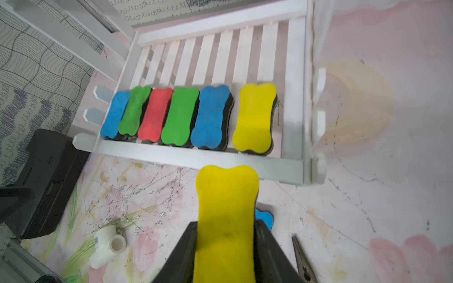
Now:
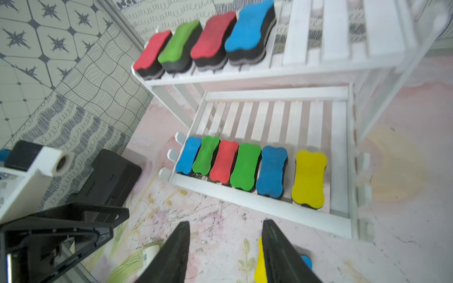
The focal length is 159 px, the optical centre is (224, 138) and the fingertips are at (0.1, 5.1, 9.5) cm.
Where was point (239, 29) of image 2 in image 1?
out of view
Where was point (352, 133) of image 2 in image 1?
[309, 52]
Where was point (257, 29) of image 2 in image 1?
out of view
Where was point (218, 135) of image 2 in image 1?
[153, 84]
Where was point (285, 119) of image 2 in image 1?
[232, 53]
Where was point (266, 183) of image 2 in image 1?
[203, 132]
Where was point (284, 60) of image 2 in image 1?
out of view
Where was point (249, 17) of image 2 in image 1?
out of view
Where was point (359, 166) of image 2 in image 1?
[314, 90]
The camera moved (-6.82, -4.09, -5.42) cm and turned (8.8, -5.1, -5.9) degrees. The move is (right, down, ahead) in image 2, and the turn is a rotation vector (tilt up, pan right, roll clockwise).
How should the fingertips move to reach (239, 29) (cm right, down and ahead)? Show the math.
Match in image 1: out of view, so can't triangulate
Estimated depth ≈ 15.9 cm
Right of the camera ≈ 1.5 cm
Down from the camera ≈ -10.2 cm
Offset = (right, down, depth) − fingertips = (1.5, -10.2, 15.9) − (0.1, 5.1, 9.5) = (1.4, -15.3, 6.4) cm
Between the fingers? no
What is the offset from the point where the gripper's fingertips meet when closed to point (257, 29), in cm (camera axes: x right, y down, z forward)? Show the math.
Match in image 1: out of view, so can't triangulate
Estimated depth ≈ 14.8 cm
Right of the camera ≈ 3.1 cm
Down from the camera ≈ -9.5 cm
Offset = (right, down, depth) − fingertips = (3.1, -9.5, 14.8) − (0.1, 5.1, 9.5) = (3.0, -14.6, 5.3) cm
Between the fingers? no
